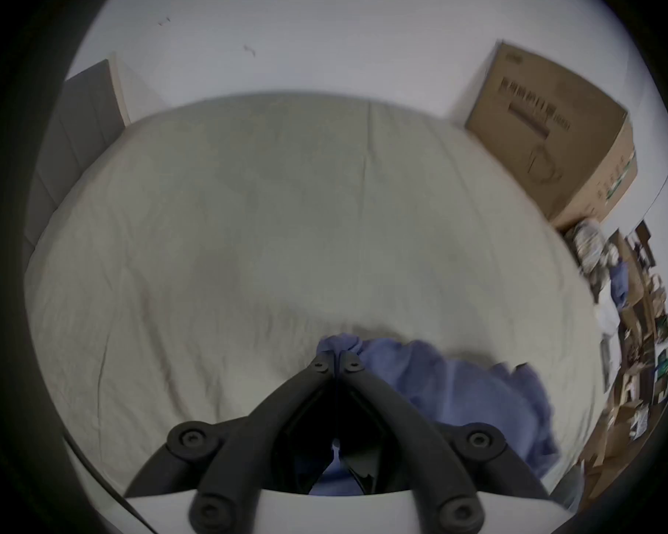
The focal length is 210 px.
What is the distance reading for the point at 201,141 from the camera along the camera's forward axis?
340 mm

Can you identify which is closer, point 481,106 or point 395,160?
point 395,160

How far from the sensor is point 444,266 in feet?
0.789

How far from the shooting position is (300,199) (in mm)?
266

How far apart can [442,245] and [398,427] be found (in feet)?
0.841

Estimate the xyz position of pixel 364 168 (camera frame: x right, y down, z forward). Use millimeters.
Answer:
(51, -165, 325)

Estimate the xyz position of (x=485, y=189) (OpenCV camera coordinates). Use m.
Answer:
(0.350, -0.177, 0.377)

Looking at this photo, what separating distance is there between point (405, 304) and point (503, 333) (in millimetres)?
149

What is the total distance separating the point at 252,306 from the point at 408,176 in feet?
1.061

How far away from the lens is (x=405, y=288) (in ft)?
0.713

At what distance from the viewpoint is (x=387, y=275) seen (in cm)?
22.3

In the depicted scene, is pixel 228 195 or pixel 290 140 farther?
pixel 290 140

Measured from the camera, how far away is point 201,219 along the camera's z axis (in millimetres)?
230

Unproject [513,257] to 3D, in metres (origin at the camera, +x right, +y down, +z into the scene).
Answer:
(0.311, -0.014, 0.275)

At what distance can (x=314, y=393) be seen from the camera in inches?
2.83

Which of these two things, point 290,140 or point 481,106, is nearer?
point 290,140

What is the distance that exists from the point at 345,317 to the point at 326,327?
0.020 m

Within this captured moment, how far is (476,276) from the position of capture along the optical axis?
0.789ft

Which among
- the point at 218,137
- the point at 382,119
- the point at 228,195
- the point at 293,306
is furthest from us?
the point at 382,119

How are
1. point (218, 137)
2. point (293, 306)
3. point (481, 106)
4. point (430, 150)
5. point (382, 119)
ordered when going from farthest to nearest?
1. point (481, 106)
2. point (382, 119)
3. point (430, 150)
4. point (218, 137)
5. point (293, 306)

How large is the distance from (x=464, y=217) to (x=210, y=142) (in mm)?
510

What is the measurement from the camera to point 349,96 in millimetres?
608

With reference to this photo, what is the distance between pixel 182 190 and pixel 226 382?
0.922 ft
